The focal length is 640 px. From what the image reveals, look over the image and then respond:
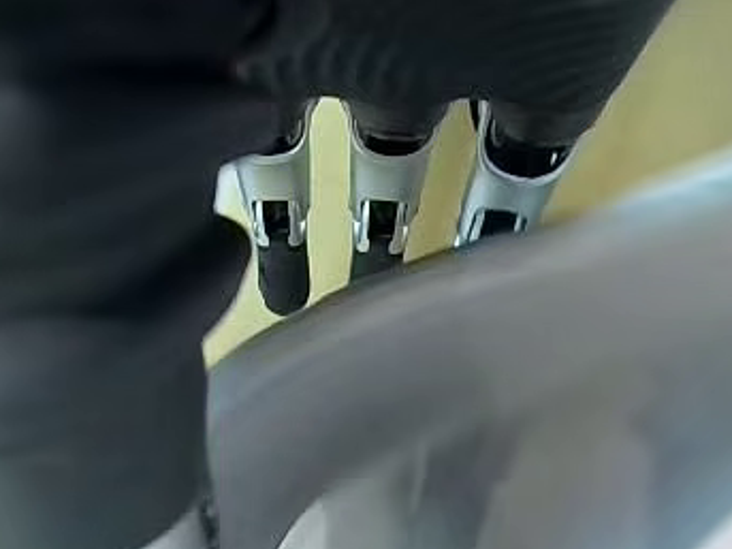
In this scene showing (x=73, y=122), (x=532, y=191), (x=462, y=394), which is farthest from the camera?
(x=462, y=394)

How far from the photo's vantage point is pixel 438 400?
0.146 m

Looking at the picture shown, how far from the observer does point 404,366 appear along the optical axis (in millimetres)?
139

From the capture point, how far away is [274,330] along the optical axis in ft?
0.427

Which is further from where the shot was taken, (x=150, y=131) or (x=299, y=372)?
(x=299, y=372)

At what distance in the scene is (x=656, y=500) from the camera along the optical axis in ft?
0.474

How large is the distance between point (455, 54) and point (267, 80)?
21 mm

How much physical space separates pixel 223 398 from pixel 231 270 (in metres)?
0.067

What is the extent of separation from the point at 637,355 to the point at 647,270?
2.0 centimetres

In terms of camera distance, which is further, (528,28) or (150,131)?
(528,28)

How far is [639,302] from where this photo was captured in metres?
0.149

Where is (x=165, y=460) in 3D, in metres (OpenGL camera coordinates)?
(-0.020, -0.018, -0.061)

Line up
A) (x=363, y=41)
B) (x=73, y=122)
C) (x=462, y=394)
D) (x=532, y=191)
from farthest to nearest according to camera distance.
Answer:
(x=462, y=394)
(x=532, y=191)
(x=363, y=41)
(x=73, y=122)

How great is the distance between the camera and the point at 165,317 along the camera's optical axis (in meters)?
0.055

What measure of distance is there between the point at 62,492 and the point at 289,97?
0.047 meters

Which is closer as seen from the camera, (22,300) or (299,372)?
(22,300)

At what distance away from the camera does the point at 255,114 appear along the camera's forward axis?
0.187ft

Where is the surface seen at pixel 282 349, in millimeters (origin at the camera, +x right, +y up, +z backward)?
(-17, -15, -128)

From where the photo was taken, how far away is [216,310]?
61 millimetres

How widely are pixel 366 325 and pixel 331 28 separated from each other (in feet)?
0.253

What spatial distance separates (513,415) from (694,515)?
0.139 ft

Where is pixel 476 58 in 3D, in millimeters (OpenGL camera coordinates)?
(12, 23, -74)

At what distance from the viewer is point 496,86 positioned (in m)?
0.080
